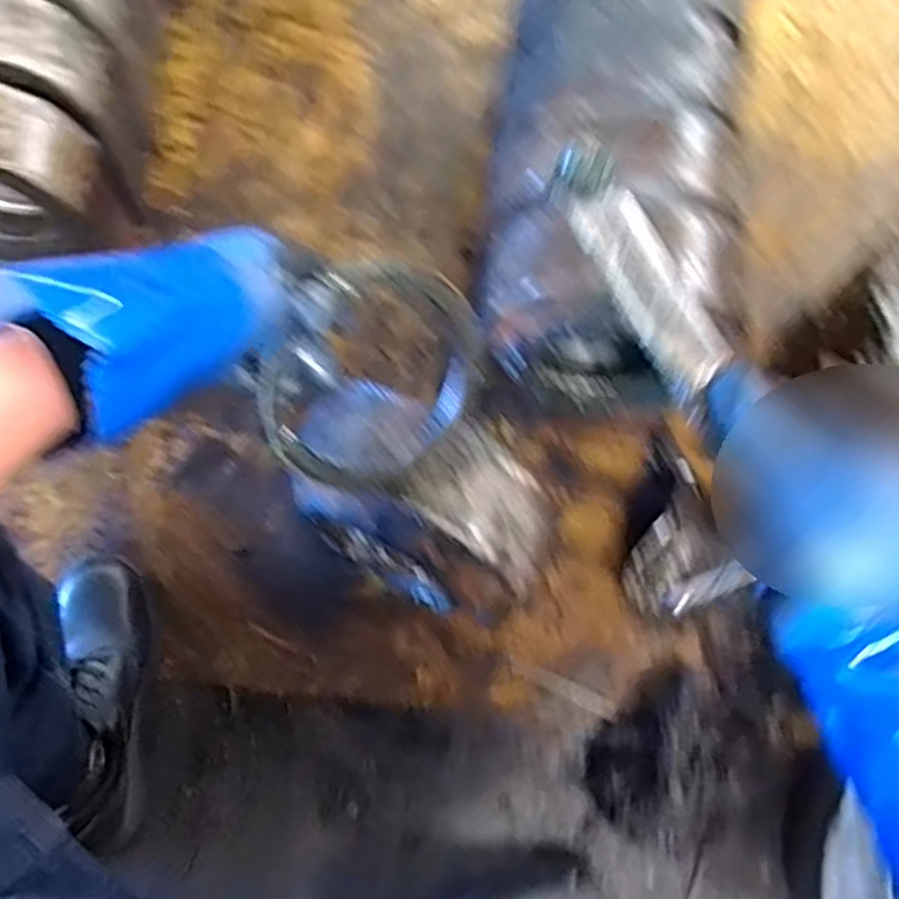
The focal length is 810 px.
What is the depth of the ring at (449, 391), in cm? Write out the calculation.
Opposite edges: (367, 259), (367, 490)
Real span ≈ 15.5 cm
Span in the image = 490 − 259 = 231 px
Depth = focal length × real span ÷ span in the image = 810 × 15.5 ÷ 231 = 54.4 cm
